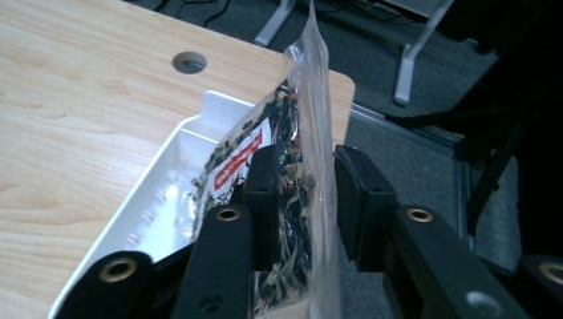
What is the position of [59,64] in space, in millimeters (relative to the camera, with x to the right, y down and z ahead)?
(-298, -127, 384)

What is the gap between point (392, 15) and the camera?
1758mm

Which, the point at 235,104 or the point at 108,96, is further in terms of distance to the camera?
the point at 108,96

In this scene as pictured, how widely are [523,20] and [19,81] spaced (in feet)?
6.742

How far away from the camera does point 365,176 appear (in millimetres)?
81

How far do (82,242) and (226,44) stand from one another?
33.7 centimetres

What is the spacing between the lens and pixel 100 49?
41.0 cm

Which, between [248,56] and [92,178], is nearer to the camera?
[92,178]

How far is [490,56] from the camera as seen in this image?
170.0 centimetres

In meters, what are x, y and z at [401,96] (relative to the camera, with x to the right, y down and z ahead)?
(0.558, -0.291, 1.331)

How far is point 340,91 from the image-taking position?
44.4 cm

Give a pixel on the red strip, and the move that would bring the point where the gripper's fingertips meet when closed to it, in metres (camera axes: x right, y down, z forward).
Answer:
(238, 161), offset (-0.036, -0.005, 0.075)

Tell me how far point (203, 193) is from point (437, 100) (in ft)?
4.794

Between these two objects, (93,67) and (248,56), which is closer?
(93,67)

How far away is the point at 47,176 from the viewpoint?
1.004 feet

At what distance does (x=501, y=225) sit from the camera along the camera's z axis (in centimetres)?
110.6

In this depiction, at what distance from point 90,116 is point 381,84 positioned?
1.320 meters

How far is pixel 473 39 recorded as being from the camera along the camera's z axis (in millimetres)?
1668
